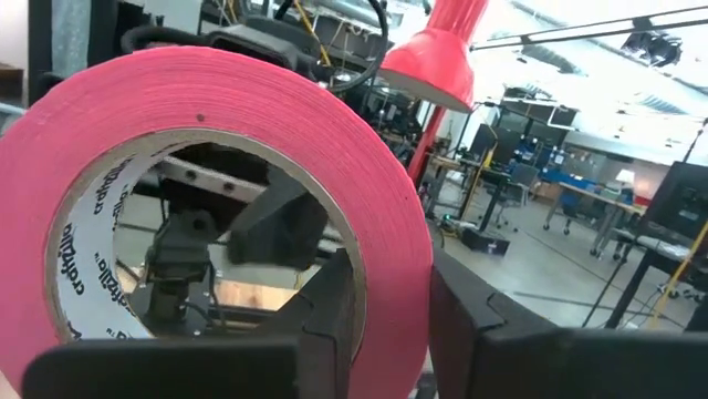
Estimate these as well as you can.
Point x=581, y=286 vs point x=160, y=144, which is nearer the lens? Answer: point x=160, y=144
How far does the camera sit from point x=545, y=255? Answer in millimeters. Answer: 4861
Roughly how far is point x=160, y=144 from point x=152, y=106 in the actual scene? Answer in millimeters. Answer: 9
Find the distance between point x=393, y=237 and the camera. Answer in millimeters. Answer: 84
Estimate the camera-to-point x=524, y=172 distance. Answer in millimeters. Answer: 5335
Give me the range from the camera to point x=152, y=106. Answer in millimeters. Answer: 78
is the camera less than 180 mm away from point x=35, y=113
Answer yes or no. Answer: yes
